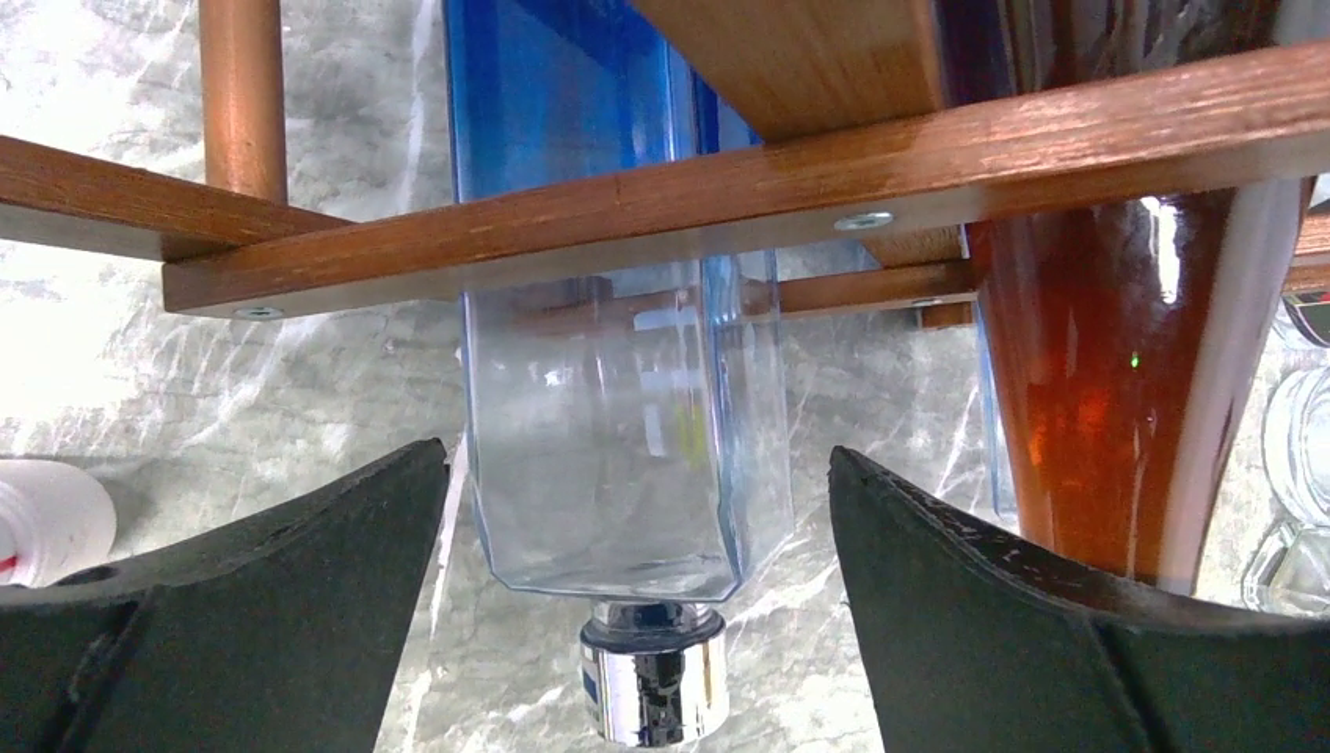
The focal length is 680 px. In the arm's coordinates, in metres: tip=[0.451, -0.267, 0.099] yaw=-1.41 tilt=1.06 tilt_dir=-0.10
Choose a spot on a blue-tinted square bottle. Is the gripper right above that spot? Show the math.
Blue-tinted square bottle: at (628, 425)
Spot straight below the gripper: (635, 460)
Gap right in the picture ≈ -0.005 m
Gap up in the picture ≈ 0.007 m
Picture right, in the arm's axes = (cos(yaw), sin(yaw)) = (cos(-1.41), sin(-1.41)) = (0.160, -0.987)
Picture up, in the arm's axes = (-sin(yaw), cos(yaw)) = (0.987, 0.160)
Move = gap right × picture right + gap up × picture up = -0.005 × (0.160, -0.987) + 0.007 × (0.987, 0.160) = (0.006, 0.006) m
New position = tip + move = (0.451, -0.267) + (0.006, 0.006) = (0.457, -0.261) m
Length of the move = √(0.006² + 0.006²) = 0.008 m
Lined up (within 0.02 m)? 0.008 < 0.02, so yes
